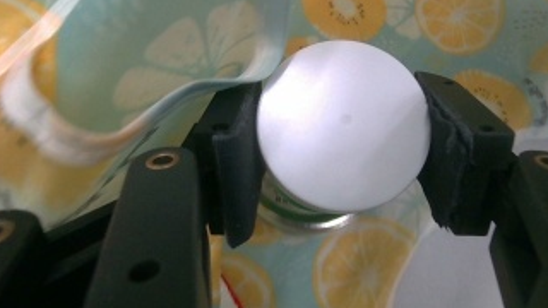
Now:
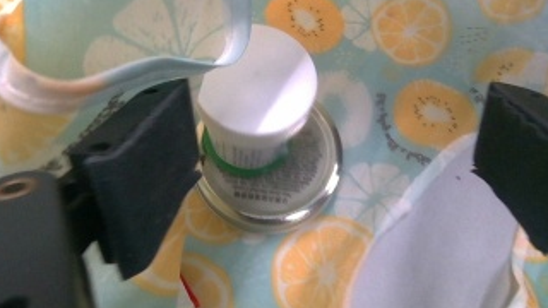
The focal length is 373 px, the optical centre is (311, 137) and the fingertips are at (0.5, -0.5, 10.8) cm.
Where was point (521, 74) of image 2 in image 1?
out of view
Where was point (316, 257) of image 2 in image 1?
[357, 260]
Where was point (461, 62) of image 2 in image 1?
[514, 50]
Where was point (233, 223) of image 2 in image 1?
[273, 224]
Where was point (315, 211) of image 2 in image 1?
[357, 213]
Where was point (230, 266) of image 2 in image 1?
[271, 266]
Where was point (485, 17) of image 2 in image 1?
[545, 0]
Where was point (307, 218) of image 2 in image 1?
[348, 220]
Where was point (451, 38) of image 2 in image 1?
[503, 23]
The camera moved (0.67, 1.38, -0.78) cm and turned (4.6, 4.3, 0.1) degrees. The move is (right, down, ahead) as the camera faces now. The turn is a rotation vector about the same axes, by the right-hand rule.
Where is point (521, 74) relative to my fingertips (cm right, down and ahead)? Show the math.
Same point in image 1: out of view, so can't triangulate
Depth ≈ 21.2 cm
Right of the camera = (x − centre x) × depth ÷ focal length = (521 − 311) × 21.2 ÷ 373 = 11.9 cm
Down from the camera = (y − centre y) × depth ÷ focal length = (74 − 137) × 21.2 ÷ 373 = -3.6 cm
From the fingertips = (right, down, depth) − fingertips = (11.9, -3.6, 21.2) − (0.5, -0.5, 10.8) = (11.4, -3.1, 10.4) cm
If I closed now, would that point be between the fingertips? no
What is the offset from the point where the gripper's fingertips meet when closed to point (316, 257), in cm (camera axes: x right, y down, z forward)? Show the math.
Same point in image 1: (357, 260)
Lens distortion: small
Without the rotation = (357, 260) rotated by (-4.6, -4.3, -0.1) degrees = (330, 293)
Parallax in y = 293 − 257 = 36 px
Pixels from centre = 293 − 137 = 156 px
Depth = (focal length × move down − pixels from centre × move ahead) ÷ parallax = (373 × 1.38 − 156 × (-0.78)) ÷ 36 = (514.74 − (-121.68)) ÷ 36 = 636.42 ÷ 36 = 17.7 cm
Right of the camera = (x − centre x) × depth ÷ focal length = (316 − 311) × 17.7 ÷ 373 = 0.2 cm
Down from the camera = (y − centre y) × depth ÷ focal length = (257 − 137) × 17.7 ÷ 373 = 5.7 cm
From the fingertips = (right, down, depth) − fingertips = (0.2, 5.7, 17.7) − (0.5, -0.5, 10.8) = (-0.3, 6.2, 6.9) cm
If I closed now, would that point be between the fingertips? no
